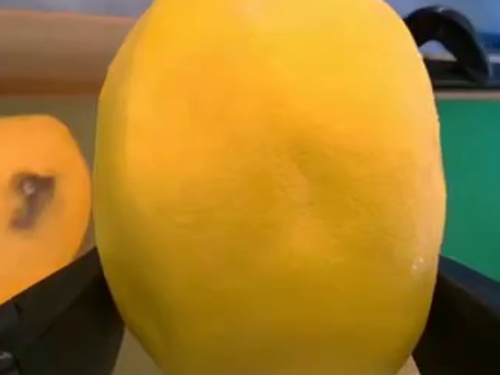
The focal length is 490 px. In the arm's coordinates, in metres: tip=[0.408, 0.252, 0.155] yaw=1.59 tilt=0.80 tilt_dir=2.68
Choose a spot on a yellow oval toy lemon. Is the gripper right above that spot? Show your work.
Yellow oval toy lemon: pixel (268, 178)
Spot straight below the gripper: (249, 267)
Offset right in the picture ≈ -0.017 m, after correcting for the viewing angle (in raw pixels, the point is right of the landing spot)
Offset up in the picture ≈ 0.006 m
Picture right, in the arm's axes = (cos(yaw), sin(yaw)) = (cos(1.59), sin(1.59)) = (-0.019, 1.000)
Picture up, in the arm's axes = (-sin(yaw), cos(yaw)) = (-1.000, -0.019)
Move = offset right × picture right + offset up × picture up = -0.017 × (-0.019, 1.000) + 0.006 × (-1.000, -0.019) = (-0.006, -0.017) m
New position = tip + move = (0.408, 0.252) + (-0.006, -0.017) = (0.402, 0.235) m
Length of the move = √((-0.006)² + (-0.017)²) = 0.018 m
Lined up (within 0.02 m)? 0.018 < 0.02, so yes
